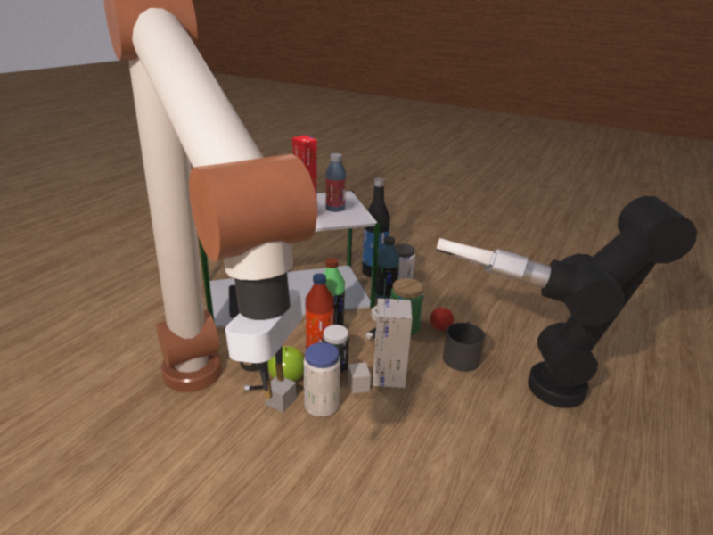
- How long would a straight line from the cube @ 282,394 to the point at 165,358 be in cm? Round it.
- Approx. 27cm
- distance from camera to the mug @ 461,352 in cm? Round it.
- Approx. 117cm
- How far into the scene is the cube @ 282,394, counting from the camera in cm? Round it.
- Approx. 104cm
- How far off is the bottle @ 318,310 from whoever took this picture in cm? Round it.
- Approx. 116cm
- What's nearer the camera in this picture, the point at 244,266 or the point at 136,338?
- The point at 244,266
- Would you say the point at 564,473 or the point at 501,342 is farther from the camera?
- The point at 501,342
- how far the mug @ 461,352 from the bottle @ 318,310
Answer in cm. Round it.
- Approx. 34cm
- How much more depth does the point at 165,358 have than the point at 260,336 in cm? Round it.
- Approx. 55cm
